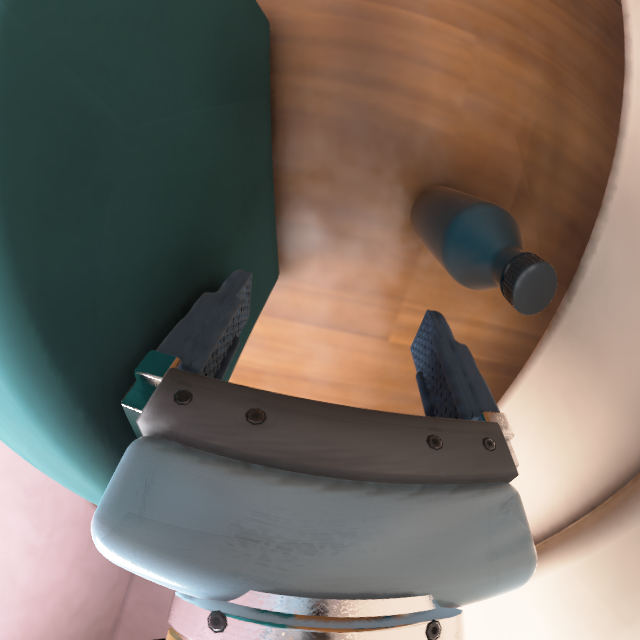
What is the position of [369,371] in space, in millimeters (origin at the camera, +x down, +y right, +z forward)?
(72, 69, 389)

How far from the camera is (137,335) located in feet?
0.27

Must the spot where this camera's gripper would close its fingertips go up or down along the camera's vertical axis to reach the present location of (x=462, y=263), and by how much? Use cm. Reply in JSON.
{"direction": "up", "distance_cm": 3.3}

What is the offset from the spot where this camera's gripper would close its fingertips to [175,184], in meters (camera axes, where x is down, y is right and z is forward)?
(-0.051, -0.068, -0.057)

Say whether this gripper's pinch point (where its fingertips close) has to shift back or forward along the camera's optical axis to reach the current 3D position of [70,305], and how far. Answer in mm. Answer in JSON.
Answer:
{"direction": "back", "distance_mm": 100}

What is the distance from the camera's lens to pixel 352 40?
0.588 feet

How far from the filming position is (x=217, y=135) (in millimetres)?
125

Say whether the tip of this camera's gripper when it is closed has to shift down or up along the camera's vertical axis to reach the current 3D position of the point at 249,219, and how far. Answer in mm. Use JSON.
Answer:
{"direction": "up", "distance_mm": 69}

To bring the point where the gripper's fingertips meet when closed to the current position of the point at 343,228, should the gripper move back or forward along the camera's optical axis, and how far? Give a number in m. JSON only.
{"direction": "forward", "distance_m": 0.135}

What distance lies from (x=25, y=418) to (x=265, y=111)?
26.5 centimetres

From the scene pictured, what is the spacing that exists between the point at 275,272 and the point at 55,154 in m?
0.25

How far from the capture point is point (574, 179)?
0.22 m

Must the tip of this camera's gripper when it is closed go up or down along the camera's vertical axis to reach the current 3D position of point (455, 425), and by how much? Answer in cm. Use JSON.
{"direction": "down", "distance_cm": 3.2}

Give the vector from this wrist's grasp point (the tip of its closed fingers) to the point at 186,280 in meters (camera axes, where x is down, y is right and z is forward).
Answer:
(-0.013, -0.068, -0.038)

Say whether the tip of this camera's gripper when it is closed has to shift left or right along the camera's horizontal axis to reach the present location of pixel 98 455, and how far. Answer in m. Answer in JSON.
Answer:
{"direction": "left", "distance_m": 0.075}

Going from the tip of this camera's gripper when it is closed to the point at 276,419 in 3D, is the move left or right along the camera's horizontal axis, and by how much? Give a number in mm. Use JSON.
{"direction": "left", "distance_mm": 19}

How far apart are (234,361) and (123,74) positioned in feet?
0.54

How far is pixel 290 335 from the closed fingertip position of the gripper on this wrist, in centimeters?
21.9

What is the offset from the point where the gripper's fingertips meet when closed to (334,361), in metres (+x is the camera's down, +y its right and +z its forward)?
(0.061, 0.011, 0.230)

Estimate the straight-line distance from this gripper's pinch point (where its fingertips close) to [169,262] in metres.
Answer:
0.09
